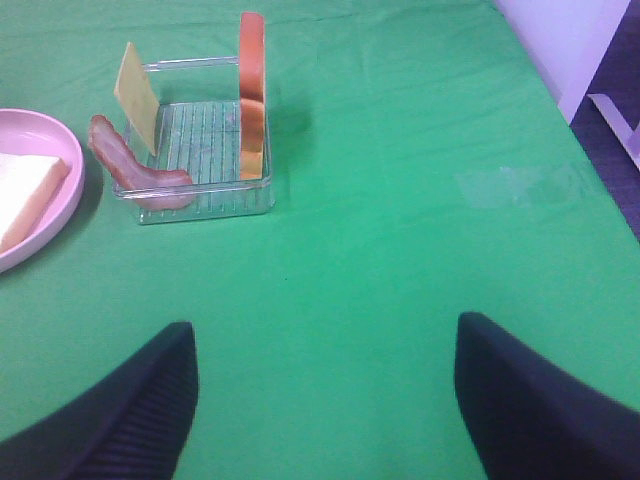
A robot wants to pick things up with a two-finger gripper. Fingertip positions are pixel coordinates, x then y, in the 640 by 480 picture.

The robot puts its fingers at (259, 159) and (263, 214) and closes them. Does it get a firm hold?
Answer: No

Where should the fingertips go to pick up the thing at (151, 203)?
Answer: [[194, 222], [197, 164]]

